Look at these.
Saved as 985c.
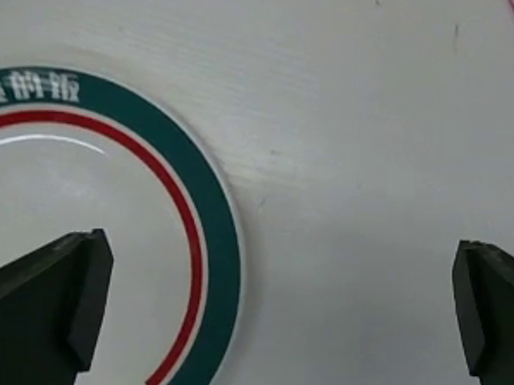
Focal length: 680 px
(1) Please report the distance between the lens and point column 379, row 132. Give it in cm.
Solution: 33.6 cm
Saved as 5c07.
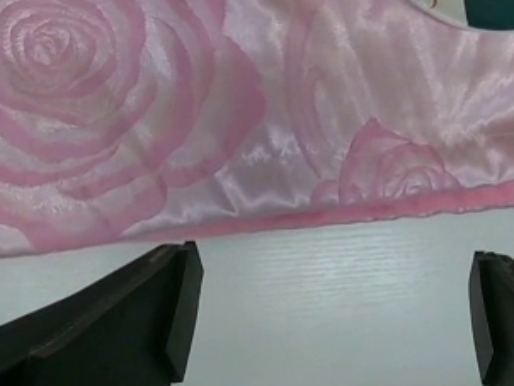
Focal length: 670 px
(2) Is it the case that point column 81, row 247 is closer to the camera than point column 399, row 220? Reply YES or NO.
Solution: YES
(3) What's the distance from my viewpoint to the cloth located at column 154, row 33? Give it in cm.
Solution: 30.4 cm
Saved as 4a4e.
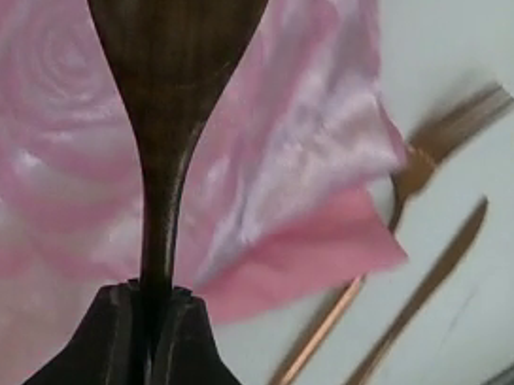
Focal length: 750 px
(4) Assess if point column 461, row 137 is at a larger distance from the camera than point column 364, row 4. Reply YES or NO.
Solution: YES
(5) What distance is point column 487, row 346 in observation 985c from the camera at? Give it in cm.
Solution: 12.9 cm
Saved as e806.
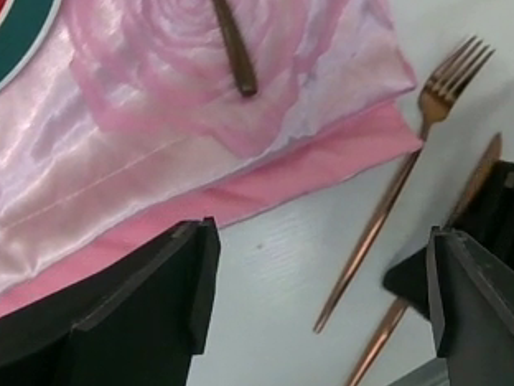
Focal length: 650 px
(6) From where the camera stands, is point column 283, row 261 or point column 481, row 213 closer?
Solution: point column 481, row 213
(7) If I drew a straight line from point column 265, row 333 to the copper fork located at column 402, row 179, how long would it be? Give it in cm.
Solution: 13.2 cm
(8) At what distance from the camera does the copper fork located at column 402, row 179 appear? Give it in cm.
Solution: 41.5 cm
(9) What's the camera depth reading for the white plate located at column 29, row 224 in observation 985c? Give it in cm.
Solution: 34.1 cm
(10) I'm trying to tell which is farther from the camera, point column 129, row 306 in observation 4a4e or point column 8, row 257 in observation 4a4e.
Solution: point column 8, row 257 in observation 4a4e
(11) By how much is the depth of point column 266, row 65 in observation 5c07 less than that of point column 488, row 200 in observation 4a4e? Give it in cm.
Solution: 6.3 cm
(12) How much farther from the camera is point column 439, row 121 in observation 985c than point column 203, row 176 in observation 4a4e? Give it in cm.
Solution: 7.0 cm
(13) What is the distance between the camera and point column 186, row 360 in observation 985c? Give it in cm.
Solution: 33.4 cm
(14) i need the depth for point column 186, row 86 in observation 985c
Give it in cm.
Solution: 34.1 cm
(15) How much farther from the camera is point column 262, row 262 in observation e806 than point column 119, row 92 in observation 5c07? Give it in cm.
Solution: 9.6 cm
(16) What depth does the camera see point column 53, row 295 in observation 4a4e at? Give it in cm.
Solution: 24.2 cm
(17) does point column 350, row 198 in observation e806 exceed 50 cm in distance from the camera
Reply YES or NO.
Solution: NO
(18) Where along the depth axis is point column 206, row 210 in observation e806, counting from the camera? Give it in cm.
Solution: 37.6 cm
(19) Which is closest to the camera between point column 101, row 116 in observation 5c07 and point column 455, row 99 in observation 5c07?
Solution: point column 101, row 116 in observation 5c07
